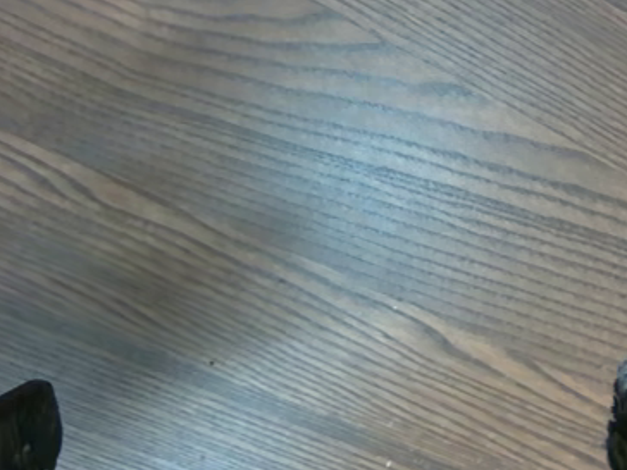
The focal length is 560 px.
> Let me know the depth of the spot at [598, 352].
Approximately 32.3 cm.
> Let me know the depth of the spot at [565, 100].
Approximately 30.3 cm.
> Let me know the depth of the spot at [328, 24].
Approximately 28.0 cm.
